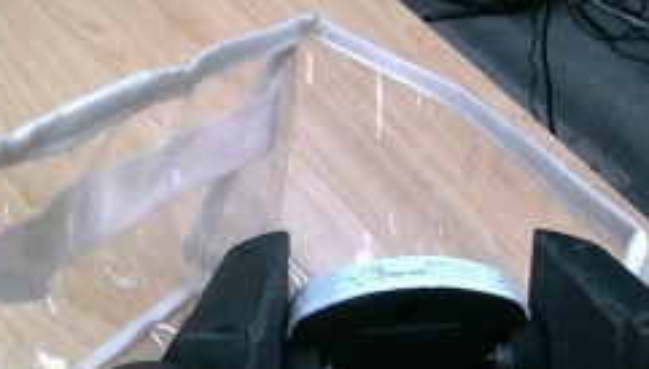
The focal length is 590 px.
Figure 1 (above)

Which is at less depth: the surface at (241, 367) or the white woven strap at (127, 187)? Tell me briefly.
Looks like the surface at (241, 367).
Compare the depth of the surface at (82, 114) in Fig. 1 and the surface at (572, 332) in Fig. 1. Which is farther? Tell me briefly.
Probably the surface at (82, 114) in Fig. 1.
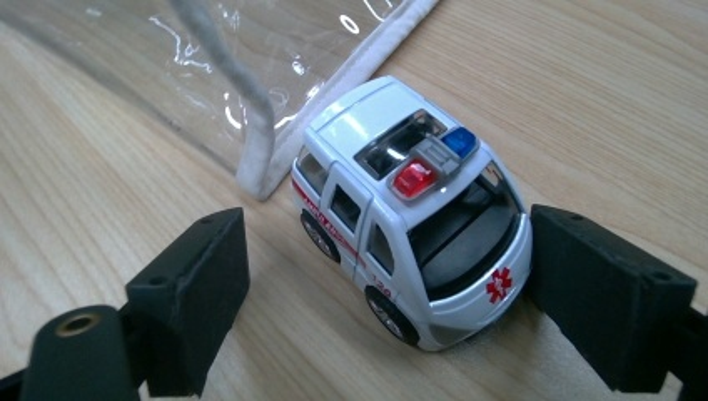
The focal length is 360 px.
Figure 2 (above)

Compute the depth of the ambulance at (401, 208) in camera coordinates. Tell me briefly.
Maybe 7.0 cm.
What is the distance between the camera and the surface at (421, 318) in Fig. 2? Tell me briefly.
Looks like 7.7 cm.
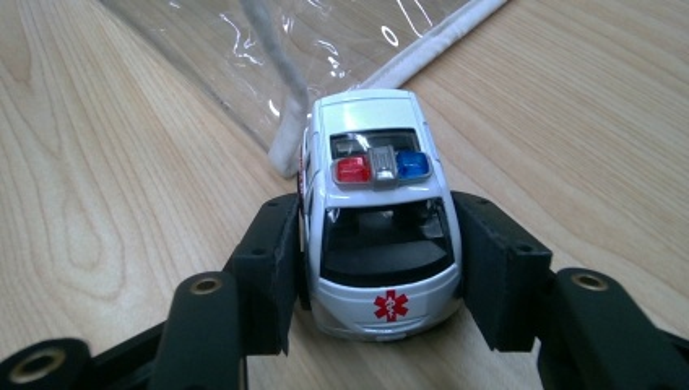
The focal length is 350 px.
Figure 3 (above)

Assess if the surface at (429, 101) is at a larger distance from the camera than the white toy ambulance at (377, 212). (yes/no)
yes
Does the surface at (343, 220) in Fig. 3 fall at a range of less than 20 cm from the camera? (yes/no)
yes
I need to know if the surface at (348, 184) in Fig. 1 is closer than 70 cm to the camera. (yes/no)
yes
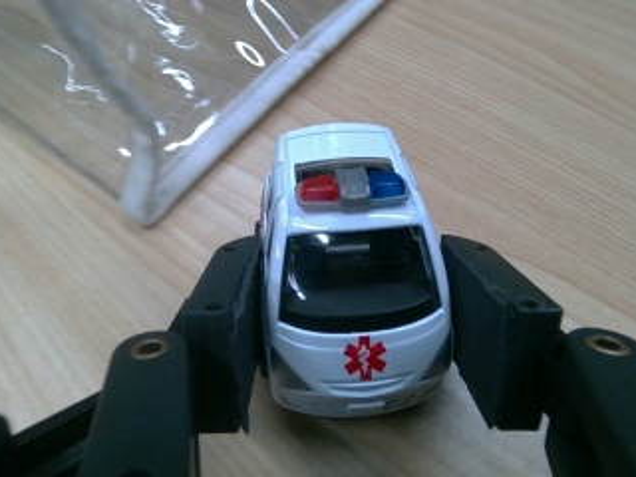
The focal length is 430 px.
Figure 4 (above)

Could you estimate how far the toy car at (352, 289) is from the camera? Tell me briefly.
Looks like 7.8 cm.
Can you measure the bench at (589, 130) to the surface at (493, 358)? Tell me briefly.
13.1 cm
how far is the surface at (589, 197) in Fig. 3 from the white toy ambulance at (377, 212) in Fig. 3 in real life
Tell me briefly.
Best guess: 8.6 cm.
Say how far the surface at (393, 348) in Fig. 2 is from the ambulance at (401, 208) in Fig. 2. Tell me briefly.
Around 4.4 cm, point to point.
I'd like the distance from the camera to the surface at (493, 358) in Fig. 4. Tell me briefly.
I'd say 7.2 cm.
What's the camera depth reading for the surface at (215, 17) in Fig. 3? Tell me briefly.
About 17.9 cm from the camera.
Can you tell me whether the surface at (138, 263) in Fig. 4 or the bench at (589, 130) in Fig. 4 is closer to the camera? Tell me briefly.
The surface at (138, 263) in Fig. 4, it seems.
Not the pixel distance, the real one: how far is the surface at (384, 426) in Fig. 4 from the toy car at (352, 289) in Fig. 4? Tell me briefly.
About 4.3 cm apart.
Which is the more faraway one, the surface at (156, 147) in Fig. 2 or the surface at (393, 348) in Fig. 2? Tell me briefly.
The surface at (156, 147) in Fig. 2 is deeper.
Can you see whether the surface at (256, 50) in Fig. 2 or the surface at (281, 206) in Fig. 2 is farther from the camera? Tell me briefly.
The surface at (256, 50) in Fig. 2 is the more distant one.
